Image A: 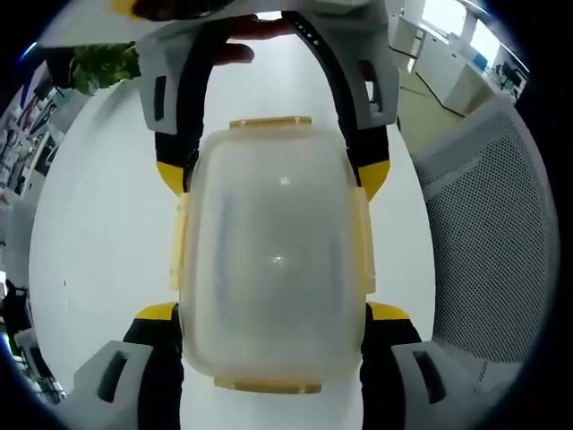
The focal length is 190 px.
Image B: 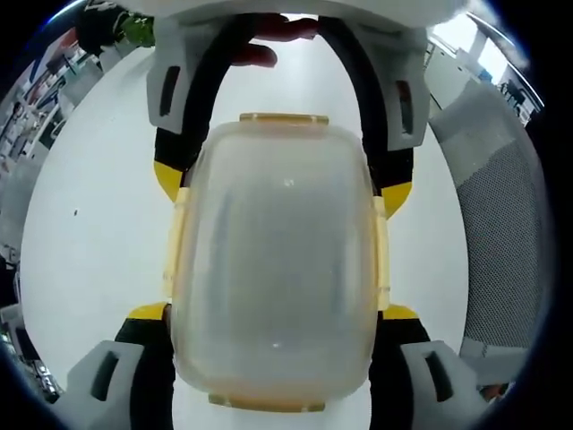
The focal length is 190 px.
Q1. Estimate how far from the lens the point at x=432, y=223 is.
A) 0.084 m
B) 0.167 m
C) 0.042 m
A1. B

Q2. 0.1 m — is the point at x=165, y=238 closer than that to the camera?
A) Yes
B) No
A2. B

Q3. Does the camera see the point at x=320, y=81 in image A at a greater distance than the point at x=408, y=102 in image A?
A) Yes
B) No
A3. B

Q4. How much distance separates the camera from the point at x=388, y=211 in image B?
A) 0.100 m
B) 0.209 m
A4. A

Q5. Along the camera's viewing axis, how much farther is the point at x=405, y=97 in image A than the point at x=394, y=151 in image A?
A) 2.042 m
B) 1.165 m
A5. B

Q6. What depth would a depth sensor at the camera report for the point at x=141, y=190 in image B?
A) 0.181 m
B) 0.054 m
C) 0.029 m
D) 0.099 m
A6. A

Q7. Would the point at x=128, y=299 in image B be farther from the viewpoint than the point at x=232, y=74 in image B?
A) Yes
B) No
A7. B

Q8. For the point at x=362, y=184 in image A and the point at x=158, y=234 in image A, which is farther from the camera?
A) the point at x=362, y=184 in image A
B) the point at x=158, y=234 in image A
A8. B

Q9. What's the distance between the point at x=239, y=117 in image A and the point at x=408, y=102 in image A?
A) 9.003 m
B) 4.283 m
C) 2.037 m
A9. C

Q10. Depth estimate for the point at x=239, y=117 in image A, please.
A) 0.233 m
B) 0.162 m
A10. A

